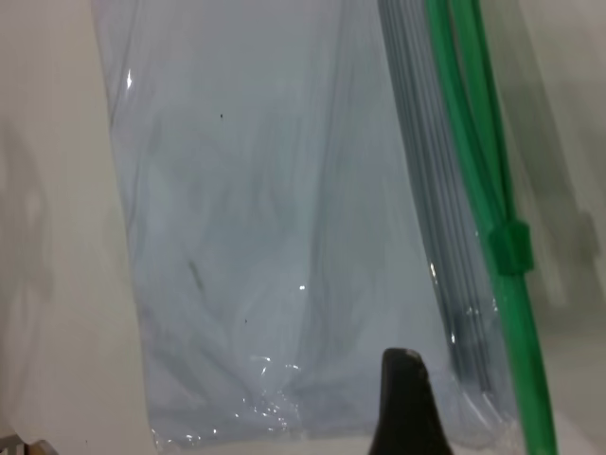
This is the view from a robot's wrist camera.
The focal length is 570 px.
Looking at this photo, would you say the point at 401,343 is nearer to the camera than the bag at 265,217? yes
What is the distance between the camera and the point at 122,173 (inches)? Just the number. 13.0
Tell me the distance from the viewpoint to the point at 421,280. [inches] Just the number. 7.4
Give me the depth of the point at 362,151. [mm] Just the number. 202
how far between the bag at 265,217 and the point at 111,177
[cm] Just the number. 14.1
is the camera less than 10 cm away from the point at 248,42 no
